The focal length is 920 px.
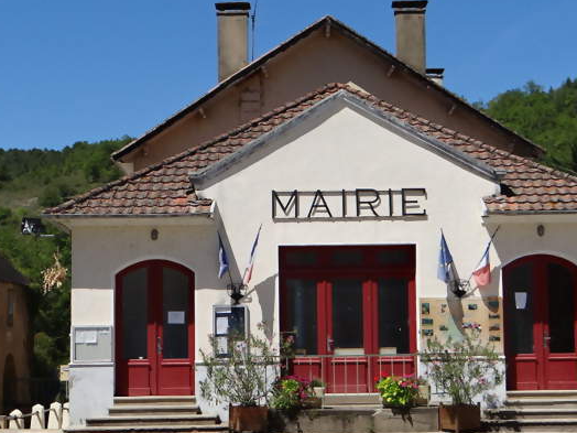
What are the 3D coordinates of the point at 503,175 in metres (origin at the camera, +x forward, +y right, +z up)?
(17.41, 4.09, 0.77)

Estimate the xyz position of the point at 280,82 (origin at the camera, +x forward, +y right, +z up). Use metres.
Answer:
(23.97, -0.21, 3.49)

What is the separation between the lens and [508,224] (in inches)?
688

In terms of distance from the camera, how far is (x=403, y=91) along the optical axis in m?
23.7

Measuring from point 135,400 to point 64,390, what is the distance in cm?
2297

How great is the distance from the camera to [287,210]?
1765 cm

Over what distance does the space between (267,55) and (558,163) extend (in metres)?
32.0

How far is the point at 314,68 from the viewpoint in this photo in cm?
2411

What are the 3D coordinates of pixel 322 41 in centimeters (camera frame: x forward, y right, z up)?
(2415, 88, 459)

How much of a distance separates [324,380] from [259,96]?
8872 mm

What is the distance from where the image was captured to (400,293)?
17920 mm

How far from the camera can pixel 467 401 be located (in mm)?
16222

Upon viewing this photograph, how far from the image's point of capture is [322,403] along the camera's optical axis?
16.6m

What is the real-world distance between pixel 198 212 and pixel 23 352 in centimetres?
2329

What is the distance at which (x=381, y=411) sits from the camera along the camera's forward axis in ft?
53.8

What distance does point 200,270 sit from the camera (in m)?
17.5

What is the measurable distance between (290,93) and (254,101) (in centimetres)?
98

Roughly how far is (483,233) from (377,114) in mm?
3051
